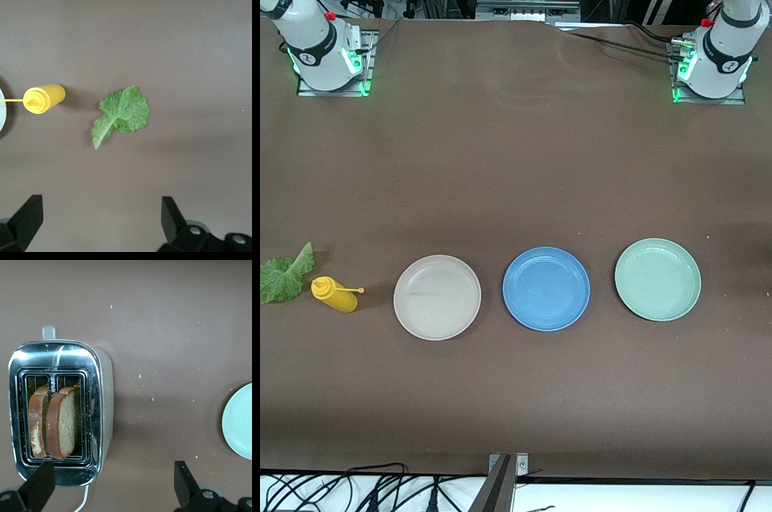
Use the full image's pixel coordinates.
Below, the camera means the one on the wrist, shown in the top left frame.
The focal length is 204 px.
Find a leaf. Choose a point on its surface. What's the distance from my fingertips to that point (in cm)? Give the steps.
Where the fingertips would meet: at (103, 200), depth ≈ 16.4 cm
Leaf: at (124, 113), depth ≈ 49.4 cm
Ahead = object depth - fingertip depth = 49.4 - 16.4 = 33.0 cm
Right of the fingertips ≈ 2.7 cm
Down from the fingertips ≈ -9.3 cm
Distance = sqrt(ahead^2 + right^2 + down^2) = sqrt(33.0^2 + 2.7^2 + (-9.3)^2) = 34.4 cm
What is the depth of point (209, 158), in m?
0.547
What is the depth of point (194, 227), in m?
0.107
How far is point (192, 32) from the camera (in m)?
0.469
